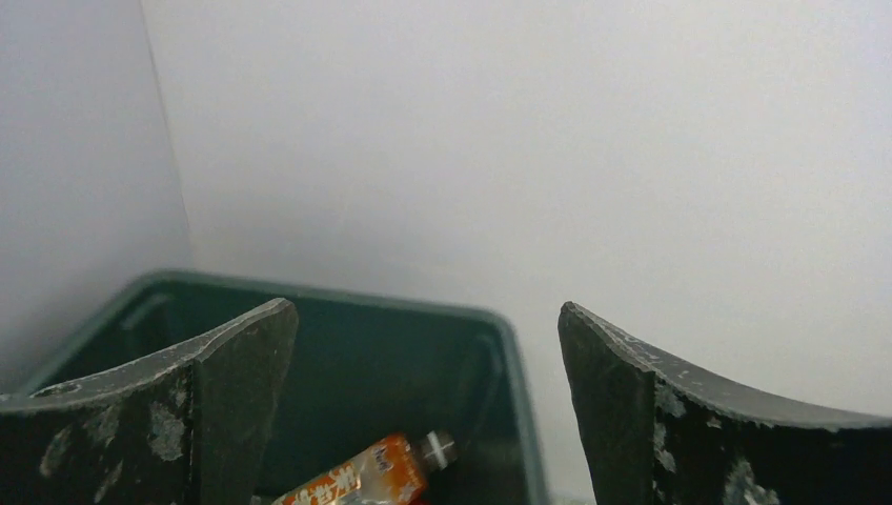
**Question:** The orange bottle near [382, 478] sits on which side of the fingers, left or right? Reply in plain English.
**Answer:** I'm going with left.

